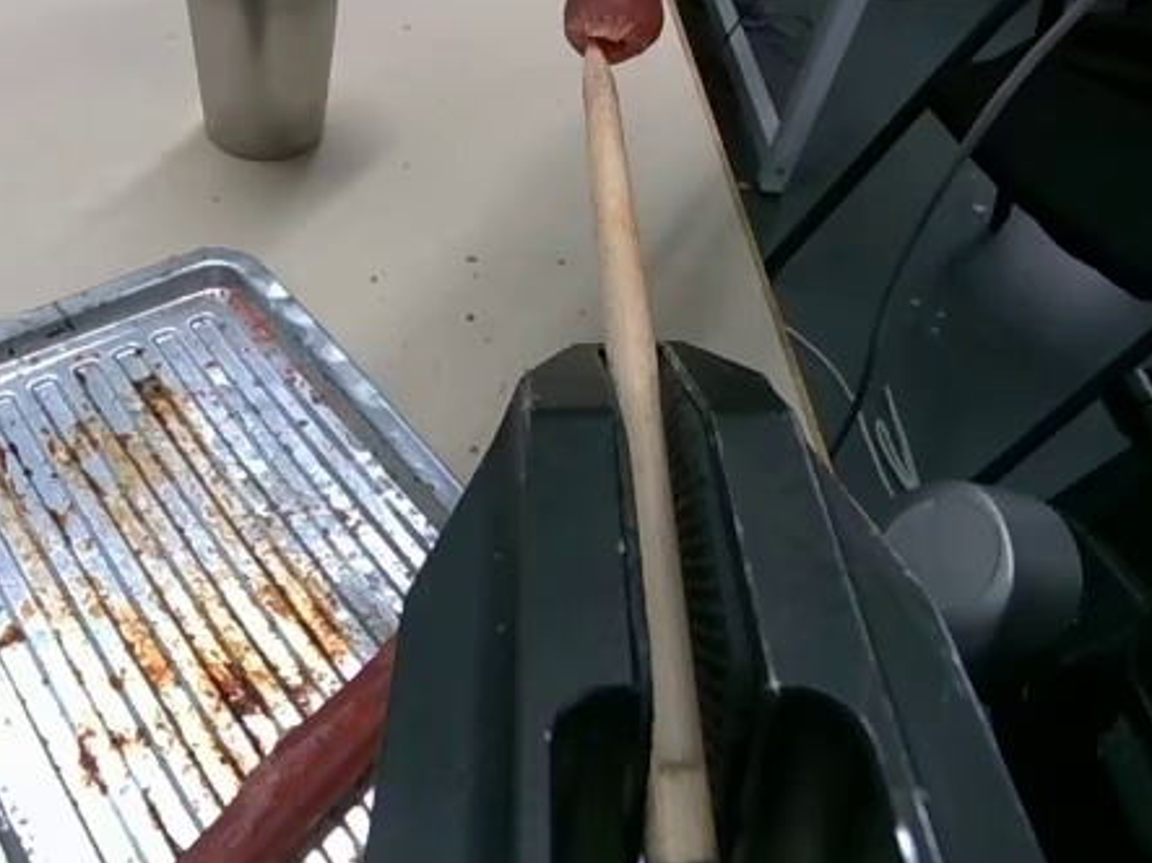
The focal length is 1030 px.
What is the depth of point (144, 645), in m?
0.245
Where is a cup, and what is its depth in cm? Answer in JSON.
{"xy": [258, 1], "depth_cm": 35.8}
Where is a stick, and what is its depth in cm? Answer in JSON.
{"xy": [680, 846], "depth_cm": 6.3}
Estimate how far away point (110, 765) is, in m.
0.225
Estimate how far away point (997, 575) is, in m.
0.430
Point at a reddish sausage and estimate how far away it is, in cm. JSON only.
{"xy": [253, 846], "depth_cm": 20.9}
